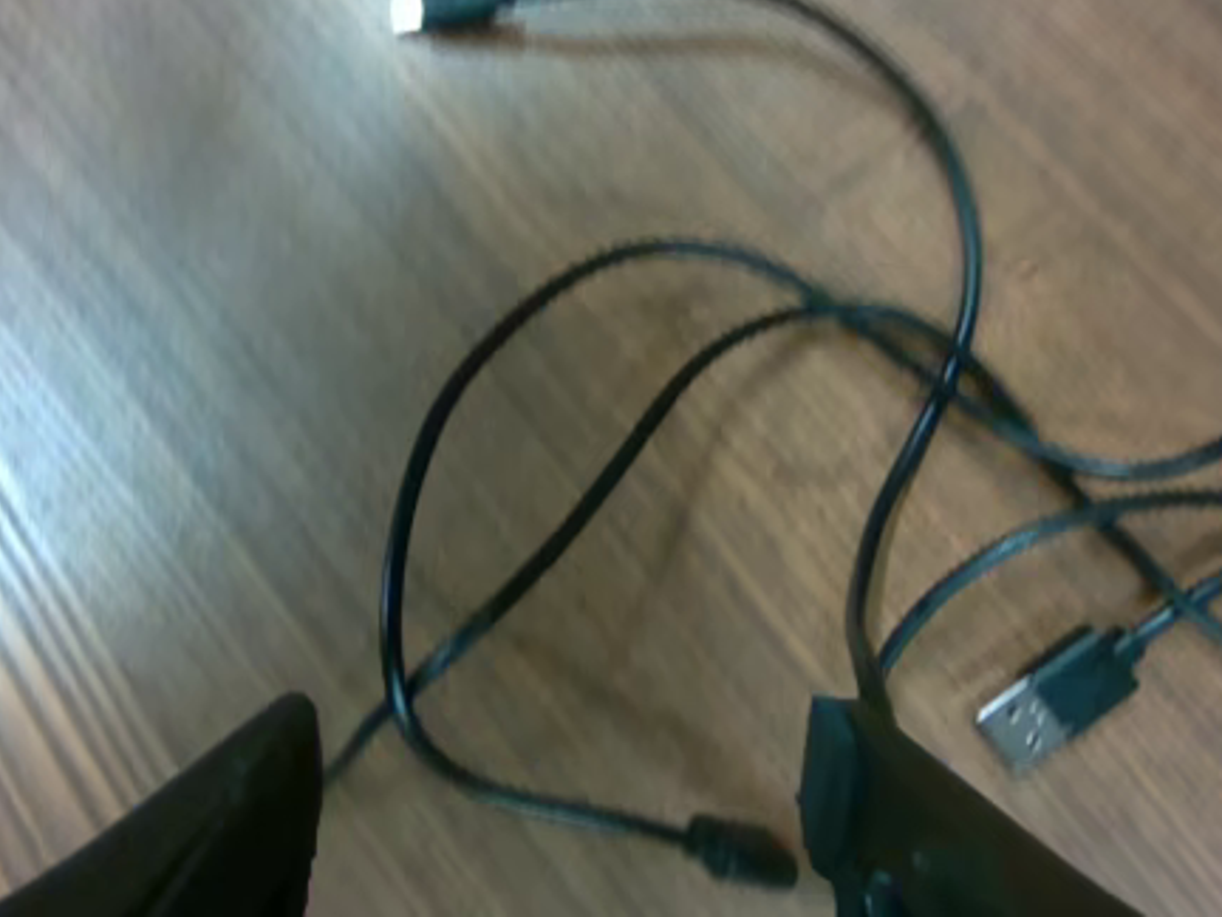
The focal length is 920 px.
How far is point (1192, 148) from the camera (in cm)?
19.0
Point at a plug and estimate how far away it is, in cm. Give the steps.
Position in the image: (1079, 680)
Endpoints: (996, 746), (1130, 639)
Span in pixels = √((1130 - 996)² + (746 - 639)²) = 171 px
Real span ≈ 3.4 cm
Depth = focal length · real span / span in pixels = 920 · 3.4 / 171 = 18.3 cm
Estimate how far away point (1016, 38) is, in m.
0.196
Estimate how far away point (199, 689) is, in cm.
19.6
